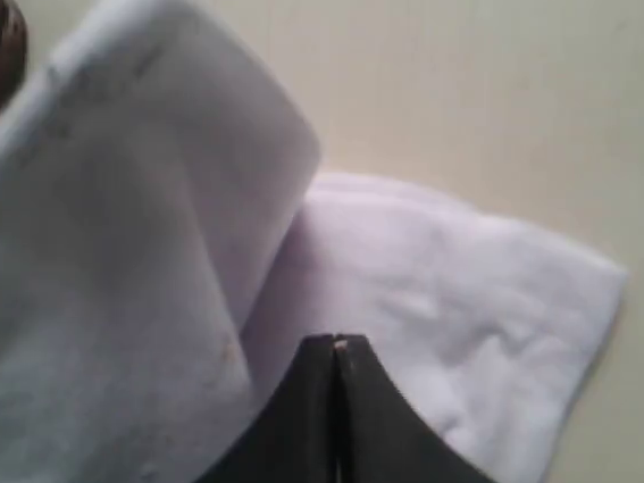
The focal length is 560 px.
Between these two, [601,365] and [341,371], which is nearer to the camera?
[341,371]

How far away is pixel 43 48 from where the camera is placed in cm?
19.8

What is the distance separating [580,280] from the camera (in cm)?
14.5

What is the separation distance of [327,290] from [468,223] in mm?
43

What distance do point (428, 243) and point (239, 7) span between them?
3.90 inches

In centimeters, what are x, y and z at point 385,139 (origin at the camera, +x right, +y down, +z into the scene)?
(1.9, -3.0, 16.4)

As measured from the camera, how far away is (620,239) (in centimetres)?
14.5

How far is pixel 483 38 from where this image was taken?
0.158 meters

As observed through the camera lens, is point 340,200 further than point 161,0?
Yes

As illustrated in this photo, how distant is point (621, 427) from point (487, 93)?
94mm

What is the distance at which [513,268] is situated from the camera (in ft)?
0.487

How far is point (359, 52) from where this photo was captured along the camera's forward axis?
169mm

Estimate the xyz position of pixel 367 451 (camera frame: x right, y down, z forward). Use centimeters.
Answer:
(0.6, 2.8, 7.5)

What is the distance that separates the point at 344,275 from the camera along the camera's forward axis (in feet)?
0.519

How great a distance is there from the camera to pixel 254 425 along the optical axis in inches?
3.26

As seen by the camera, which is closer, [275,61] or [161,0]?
[161,0]

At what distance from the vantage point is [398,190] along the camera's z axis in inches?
6.28

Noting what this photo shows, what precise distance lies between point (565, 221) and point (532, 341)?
0.108 ft

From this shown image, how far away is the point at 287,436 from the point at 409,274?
0.082 metres

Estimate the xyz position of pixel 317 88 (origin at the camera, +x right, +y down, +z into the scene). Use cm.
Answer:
(-0.1, -4.7, 17.1)

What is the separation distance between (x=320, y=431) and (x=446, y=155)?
0.326 ft
